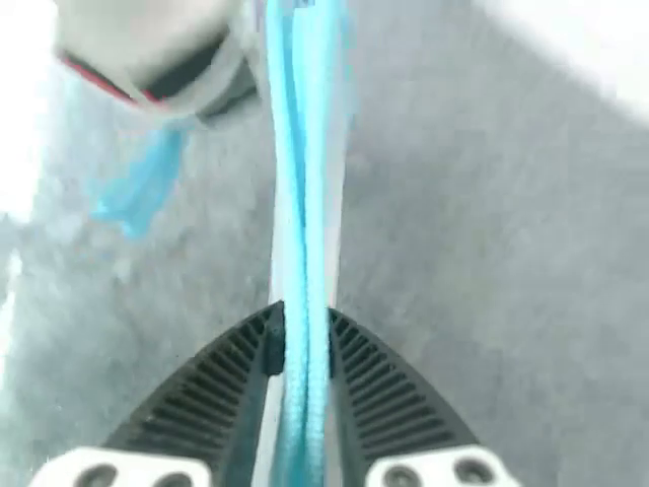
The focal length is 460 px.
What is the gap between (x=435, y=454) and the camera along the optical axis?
0.078 m

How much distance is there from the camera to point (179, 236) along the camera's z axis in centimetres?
30.9

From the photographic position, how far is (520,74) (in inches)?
16.02

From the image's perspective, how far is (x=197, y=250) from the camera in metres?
0.308

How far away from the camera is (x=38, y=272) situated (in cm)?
28.7

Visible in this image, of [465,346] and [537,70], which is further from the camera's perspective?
[537,70]

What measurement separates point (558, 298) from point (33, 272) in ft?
1.175

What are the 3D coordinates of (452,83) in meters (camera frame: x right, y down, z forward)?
(0.101, -0.137, 0.393)

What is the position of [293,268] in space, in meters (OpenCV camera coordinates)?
(-0.012, 0.007, 0.128)

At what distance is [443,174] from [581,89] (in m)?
0.166

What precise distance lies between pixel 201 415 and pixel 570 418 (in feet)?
0.980

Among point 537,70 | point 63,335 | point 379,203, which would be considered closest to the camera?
point 63,335

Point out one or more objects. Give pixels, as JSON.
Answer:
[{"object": "pouch", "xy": [301, 152]}]

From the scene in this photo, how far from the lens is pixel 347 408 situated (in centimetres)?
9.3

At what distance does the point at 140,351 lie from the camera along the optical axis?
281mm

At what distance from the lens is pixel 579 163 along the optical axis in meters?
0.387

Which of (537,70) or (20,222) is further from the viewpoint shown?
(537,70)
